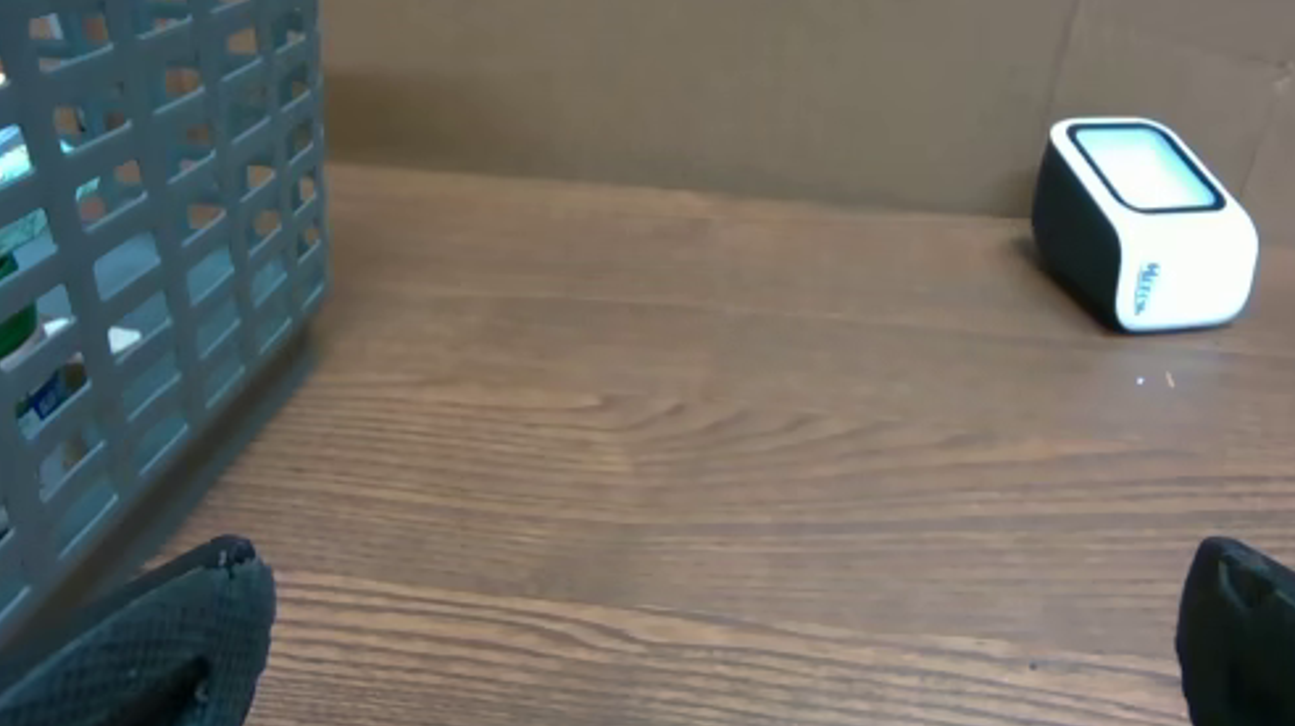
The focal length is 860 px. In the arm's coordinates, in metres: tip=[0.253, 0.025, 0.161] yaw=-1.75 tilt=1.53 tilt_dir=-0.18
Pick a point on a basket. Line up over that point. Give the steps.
Basket: pixel (61, 245)
Spot straight below the gripper: below the picture
Offset right in the picture ≈ -0.174 m
Offset up in the picture ≈ 0.138 m
Picture right, in the arm's axes = (cos(yaw), sin(yaw)) = (cos(-1.75), sin(-1.75)) = (-0.178, -0.984)
Picture up, in the arm's axes = (-sin(yaw), cos(yaw)) = (0.984, -0.178)
Move = offset right × picture right + offset up × picture up = -0.174 × (-0.178, -0.984) + 0.138 × (0.984, -0.178) = (0.167, 0.147) m
Target = tip + move = (0.253, 0.025) + (0.167, 0.147) = (0.420, 0.172) m
Length of the move = √(0.167² + 0.147²) = 0.222 m
Already lined up (within 0.02 m)? 0.222 ≥ 0.02, so no
